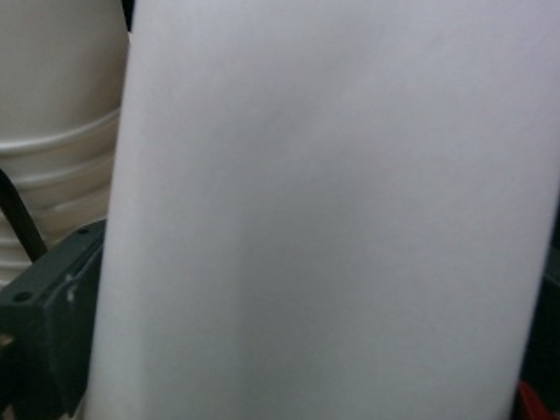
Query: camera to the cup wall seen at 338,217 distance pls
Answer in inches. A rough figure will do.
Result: 2 in
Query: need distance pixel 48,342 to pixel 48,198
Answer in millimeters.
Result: 82 mm
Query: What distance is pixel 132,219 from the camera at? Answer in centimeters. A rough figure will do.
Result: 6 cm
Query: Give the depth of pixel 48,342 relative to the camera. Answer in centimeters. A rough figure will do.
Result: 6 cm
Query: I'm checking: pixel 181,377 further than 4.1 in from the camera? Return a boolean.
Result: false
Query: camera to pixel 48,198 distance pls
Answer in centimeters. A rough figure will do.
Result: 13 cm
